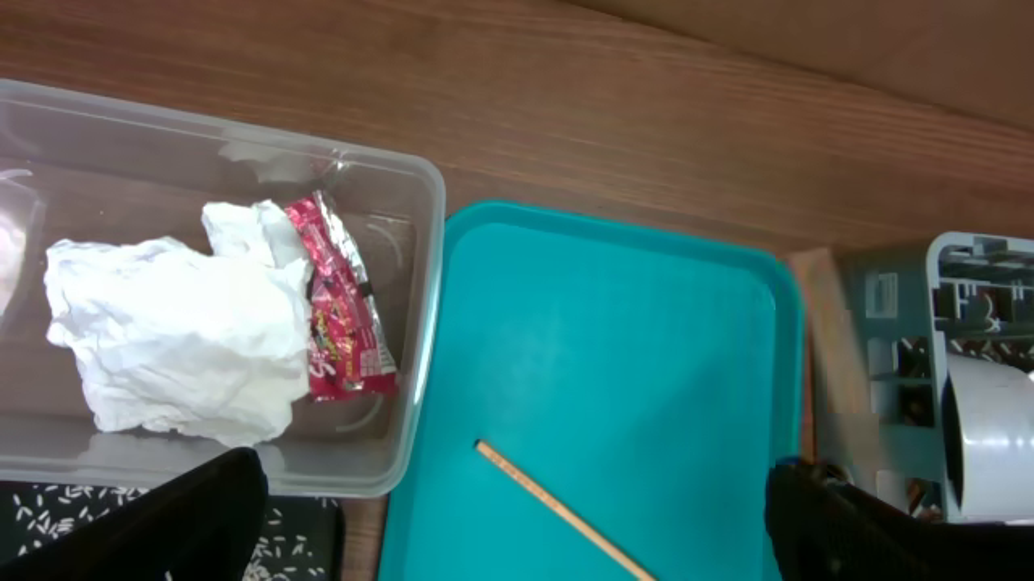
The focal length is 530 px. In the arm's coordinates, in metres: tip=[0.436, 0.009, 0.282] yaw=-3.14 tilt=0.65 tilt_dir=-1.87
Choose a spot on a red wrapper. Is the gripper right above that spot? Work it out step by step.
Red wrapper: pixel (349, 357)
Where the gripper would land: (427, 401)
Error right in the image ≈ -0.053 m
Error up in the image ≈ 0.029 m
Image right, in the arm's axes = (cos(yaw), sin(yaw)) = (cos(-3.14), sin(-3.14)) = (-1.000, -0.002)
Image up, in the arm's axes = (-sin(yaw), cos(yaw)) = (0.002, -1.000)
Move = error right · image right + error up · image up = -0.053 · (-1.000, -0.002) + 0.029 · (0.002, -1.000) = (0.053, -0.029) m
Goal = tip + move = (0.436, 0.009) + (0.053, -0.029) = (0.489, -0.020) m
Distance to move = √(0.053² + (-0.029)²) = 0.060 m
Lined up (within 0.02 m)? 0.060 ≥ 0.02, so no
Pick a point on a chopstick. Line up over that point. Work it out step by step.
Chopstick: pixel (482, 446)
Where the gripper would land: (427, 401)
Error right in the image ≈ 0.040 m
Error up in the image ≈ -0.031 m
Image right, in the arm's axes = (cos(yaw), sin(yaw)) = (cos(-3.14), sin(-3.14)) = (-1.000, -0.002)
Image up, in the arm's axes = (-sin(yaw), cos(yaw)) = (0.002, -1.000)
Move = error right · image right + error up · image up = 0.040 · (-1.000, -0.002) + (-0.031) · (0.002, -1.000) = (-0.040, 0.031) m
Goal = tip + move = (0.436, 0.009) + (-0.040, 0.031) = (0.396, 0.040) m
Distance to move = √((-0.040)² + 0.031²) = 0.051 m
Lined up already (within 0.02 m)? 0.051 ≥ 0.02, so no
